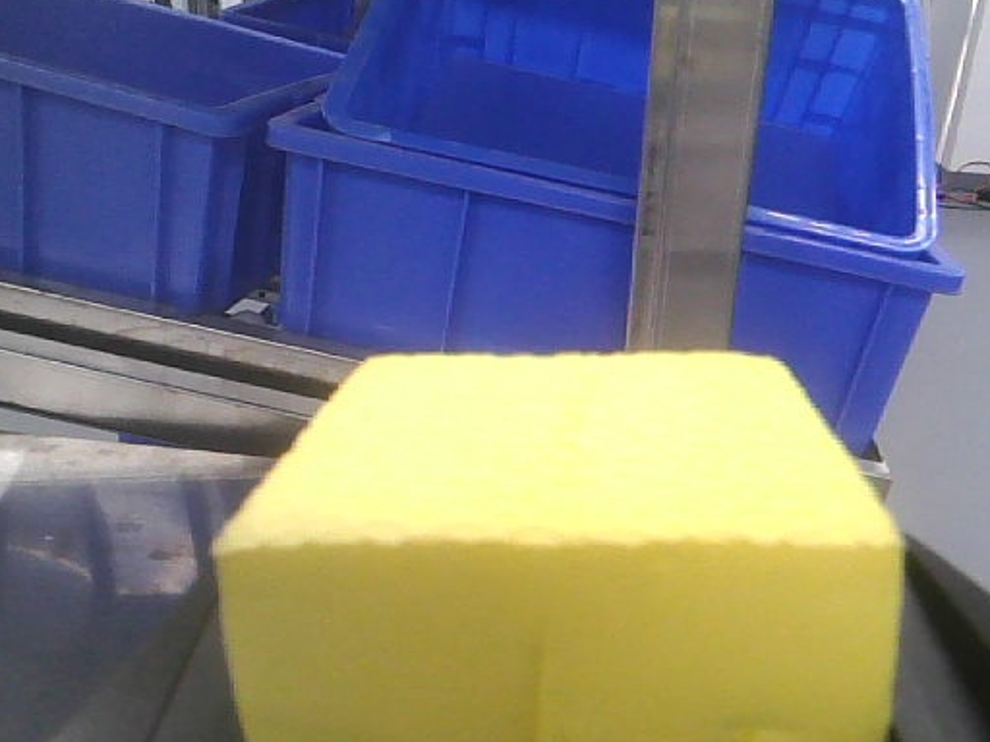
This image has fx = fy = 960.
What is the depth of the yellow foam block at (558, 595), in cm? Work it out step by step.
Real size ≈ 5.3 cm
Edges: (219, 595), (902, 595)
Size in pixels = 902 − 219 = 683 px
Depth = focal length × real size / size in pixels = 960 × 5.3 / 683 = 7.4 cm
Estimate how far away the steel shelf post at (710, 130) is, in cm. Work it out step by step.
Real size ≈ 6.1 cm
Edges: (645, 126), (754, 134)
Size in pixels = √((754 − 645)² + (134 − 126)²) = 109 px
Depth = focal length × real size / size in pixels = 960 × 6.1 / 109 = 53.7 cm
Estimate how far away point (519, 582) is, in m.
0.072
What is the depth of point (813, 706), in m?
0.078
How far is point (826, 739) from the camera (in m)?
0.079
